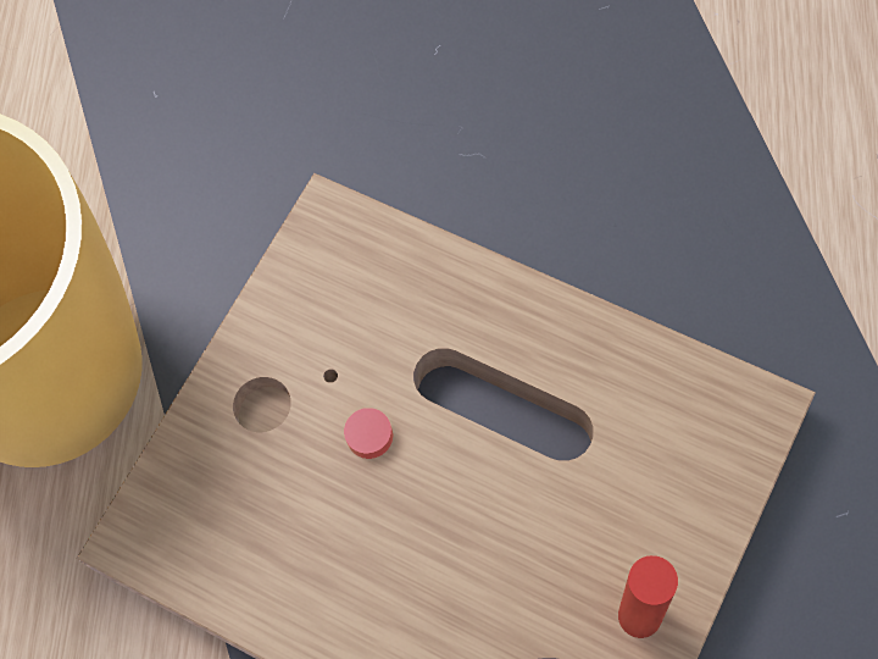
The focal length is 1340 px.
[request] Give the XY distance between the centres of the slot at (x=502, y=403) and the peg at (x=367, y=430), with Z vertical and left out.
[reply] 5 cm.
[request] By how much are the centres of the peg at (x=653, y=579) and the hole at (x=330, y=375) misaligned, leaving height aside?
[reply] 13 cm.
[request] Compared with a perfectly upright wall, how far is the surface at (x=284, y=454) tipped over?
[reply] 90 deg.
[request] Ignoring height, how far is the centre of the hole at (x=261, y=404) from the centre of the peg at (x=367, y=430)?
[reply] 4 cm.
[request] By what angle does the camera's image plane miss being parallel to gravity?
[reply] 67 deg.
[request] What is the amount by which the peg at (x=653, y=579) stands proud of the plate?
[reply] 5 cm.
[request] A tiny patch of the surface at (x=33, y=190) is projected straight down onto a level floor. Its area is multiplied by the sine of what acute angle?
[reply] 5 deg.
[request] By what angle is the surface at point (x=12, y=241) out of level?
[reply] 82 deg.
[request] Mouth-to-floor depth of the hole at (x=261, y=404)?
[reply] 1 cm.
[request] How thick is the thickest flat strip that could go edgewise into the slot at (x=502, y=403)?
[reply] 2 cm.
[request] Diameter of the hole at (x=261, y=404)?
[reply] 2 cm.
